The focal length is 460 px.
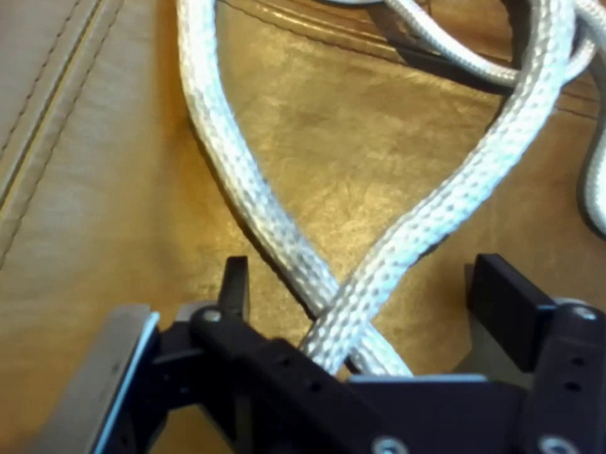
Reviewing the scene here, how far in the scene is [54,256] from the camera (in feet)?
0.510

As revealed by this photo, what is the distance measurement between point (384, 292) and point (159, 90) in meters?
0.110

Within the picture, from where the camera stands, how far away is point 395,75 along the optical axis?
0.583 ft

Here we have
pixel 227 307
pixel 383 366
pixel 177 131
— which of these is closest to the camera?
pixel 227 307

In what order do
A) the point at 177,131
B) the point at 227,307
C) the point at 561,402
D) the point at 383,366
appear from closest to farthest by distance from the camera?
1. the point at 561,402
2. the point at 227,307
3. the point at 383,366
4. the point at 177,131

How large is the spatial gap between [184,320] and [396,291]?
0.261ft

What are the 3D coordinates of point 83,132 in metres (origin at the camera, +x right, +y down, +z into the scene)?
(-0.081, -0.035, 0.167)

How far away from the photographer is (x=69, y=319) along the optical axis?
15.3cm

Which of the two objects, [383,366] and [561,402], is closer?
[561,402]

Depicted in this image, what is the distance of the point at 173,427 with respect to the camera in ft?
0.497

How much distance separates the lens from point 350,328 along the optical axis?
0.144m

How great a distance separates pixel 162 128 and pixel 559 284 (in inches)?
6.04

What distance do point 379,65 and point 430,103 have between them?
2.4 cm

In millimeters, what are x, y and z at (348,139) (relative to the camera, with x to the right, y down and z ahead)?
(17, -33, 173)

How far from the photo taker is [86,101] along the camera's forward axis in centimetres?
17.0

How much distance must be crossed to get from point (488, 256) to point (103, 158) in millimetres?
138

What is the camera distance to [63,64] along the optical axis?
0.169m

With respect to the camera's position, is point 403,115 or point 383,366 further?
point 403,115

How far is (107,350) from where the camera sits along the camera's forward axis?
0.099 meters

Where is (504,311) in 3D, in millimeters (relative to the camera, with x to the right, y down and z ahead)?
(59, 25, 140)

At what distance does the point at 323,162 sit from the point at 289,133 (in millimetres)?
17

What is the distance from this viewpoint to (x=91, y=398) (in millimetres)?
84

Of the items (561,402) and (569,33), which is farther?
(569,33)
